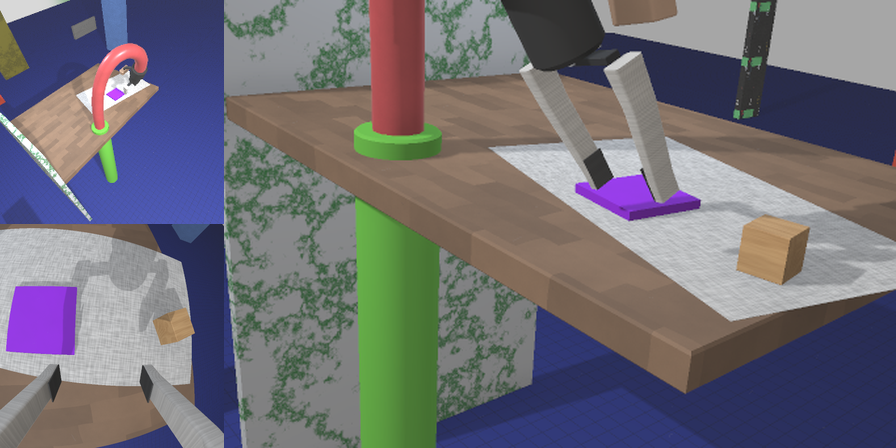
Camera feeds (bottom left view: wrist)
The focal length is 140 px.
- distance camera to the tile at pixel <42, 320>: 0.144 m
- distance camera to the spot at <173, 338>: 0.160 m
- distance camera to the cube at pixel <173, 326>: 0.156 m
- distance camera to the spot at <88, 267>: 0.179 m
- distance camera to the spot at <170, 430>: 0.823 m
- distance camera to the spot at <89, 393>: 0.153 m
- the spot at <73, 334> camera depth: 0.151 m
- the spot at <8, 259> depth (from camera): 0.148 m
